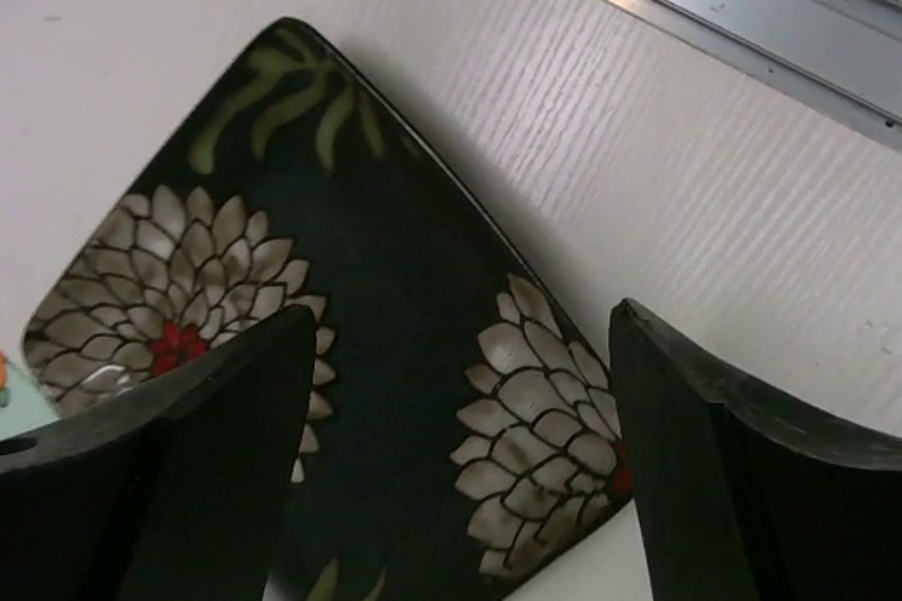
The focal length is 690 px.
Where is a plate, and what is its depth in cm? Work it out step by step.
Location: (464, 457)
Endpoints: (144, 170), (523, 581)
Size in pixels = √((523 - 144)² + (581 - 170)²) = 559 px
True size ≈ 19.4 cm
Depth = focal length × true size / size in pixels = 690 × 19.4 / 559 = 23.9 cm
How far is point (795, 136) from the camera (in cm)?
20.7
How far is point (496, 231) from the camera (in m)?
0.21
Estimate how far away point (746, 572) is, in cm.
7.3
